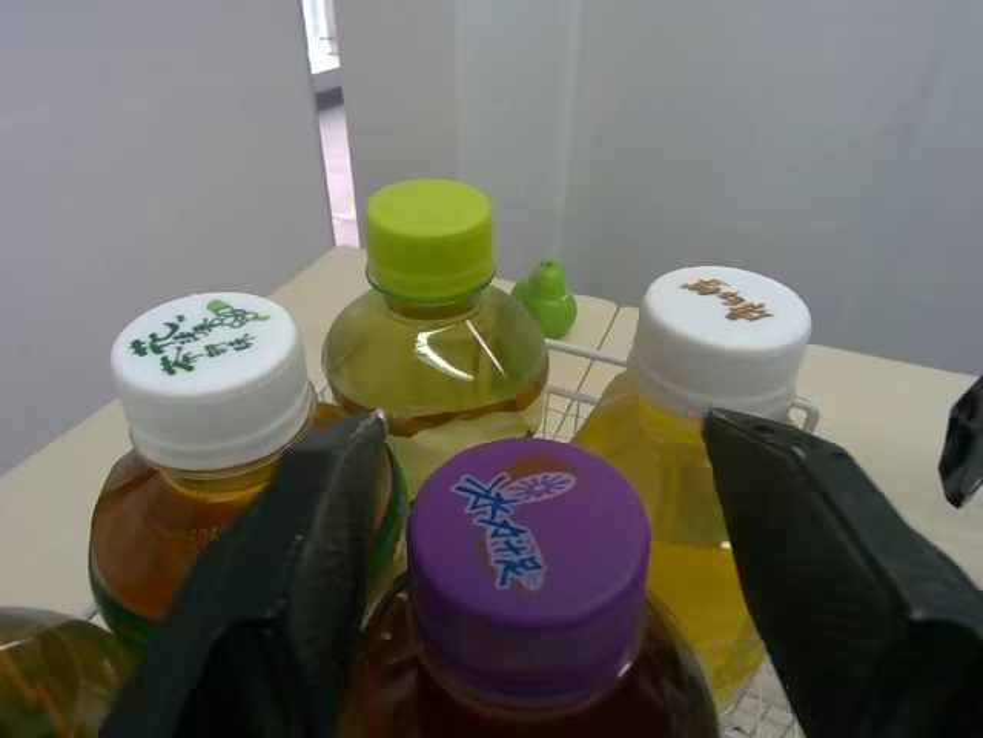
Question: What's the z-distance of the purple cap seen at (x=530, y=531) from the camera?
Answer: Depth: 7.7 centimeters.

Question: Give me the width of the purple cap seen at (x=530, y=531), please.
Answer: Maybe 2.9 centimeters.

